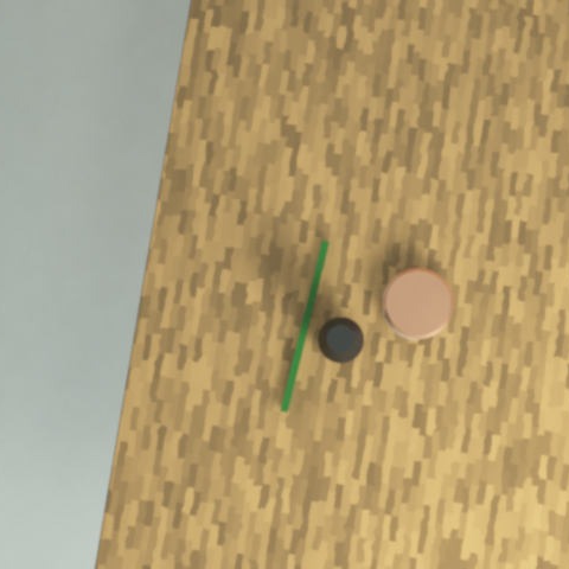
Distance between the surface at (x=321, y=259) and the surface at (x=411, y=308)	12.7 cm
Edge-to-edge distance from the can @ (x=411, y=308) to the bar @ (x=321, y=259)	7.9 cm
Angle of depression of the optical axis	83 degrees
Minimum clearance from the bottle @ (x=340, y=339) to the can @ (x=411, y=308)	3.4 cm
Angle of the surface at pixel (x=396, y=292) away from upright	89 degrees
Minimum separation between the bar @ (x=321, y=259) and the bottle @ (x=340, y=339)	1.7 cm
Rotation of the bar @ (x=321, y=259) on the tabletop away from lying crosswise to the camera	76 degrees
